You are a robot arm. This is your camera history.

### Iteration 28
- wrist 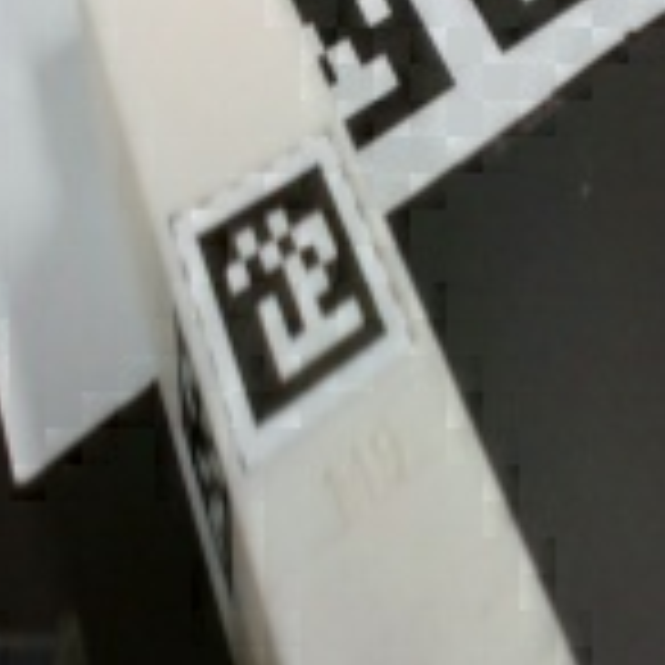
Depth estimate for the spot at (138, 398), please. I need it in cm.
12.6
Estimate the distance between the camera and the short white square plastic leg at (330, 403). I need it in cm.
9.2
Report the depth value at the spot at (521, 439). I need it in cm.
12.9
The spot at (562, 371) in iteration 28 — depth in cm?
13.5

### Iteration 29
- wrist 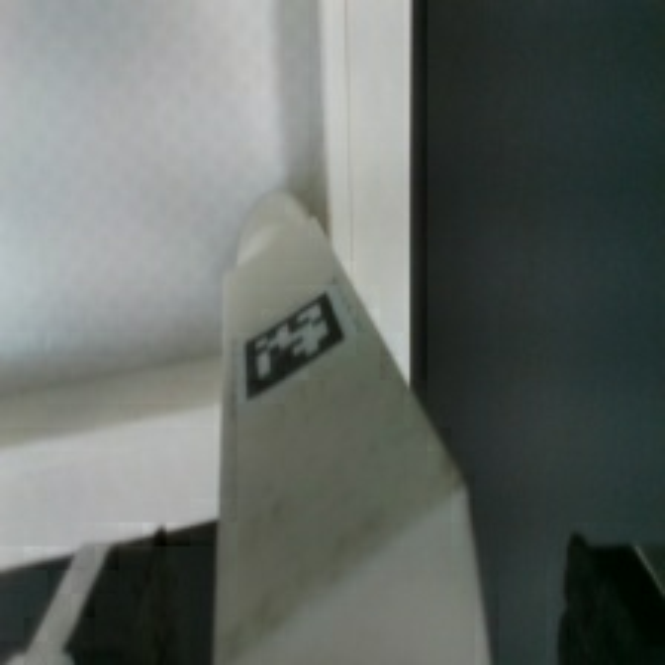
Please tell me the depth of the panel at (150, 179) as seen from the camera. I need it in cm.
17.6
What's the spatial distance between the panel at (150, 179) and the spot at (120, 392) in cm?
4.8

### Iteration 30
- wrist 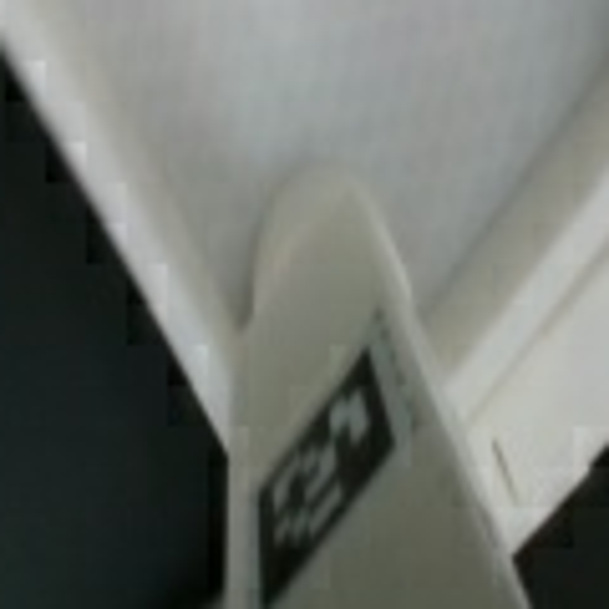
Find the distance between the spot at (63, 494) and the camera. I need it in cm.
19.4
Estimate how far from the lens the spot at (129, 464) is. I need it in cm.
19.4
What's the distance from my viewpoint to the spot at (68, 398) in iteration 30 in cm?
19.0
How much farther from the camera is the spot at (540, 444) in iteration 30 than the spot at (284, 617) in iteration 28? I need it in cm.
8.9
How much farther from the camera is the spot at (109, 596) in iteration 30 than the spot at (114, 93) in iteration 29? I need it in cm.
3.2
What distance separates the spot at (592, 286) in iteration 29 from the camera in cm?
21.3
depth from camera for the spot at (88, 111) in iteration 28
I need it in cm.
14.8
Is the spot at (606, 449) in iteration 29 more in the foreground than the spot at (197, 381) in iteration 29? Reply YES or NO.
NO
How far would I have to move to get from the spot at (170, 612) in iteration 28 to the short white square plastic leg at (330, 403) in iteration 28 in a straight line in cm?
3.8
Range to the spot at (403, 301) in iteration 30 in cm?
12.4
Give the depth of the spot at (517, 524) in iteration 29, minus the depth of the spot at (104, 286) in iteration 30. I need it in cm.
5.0
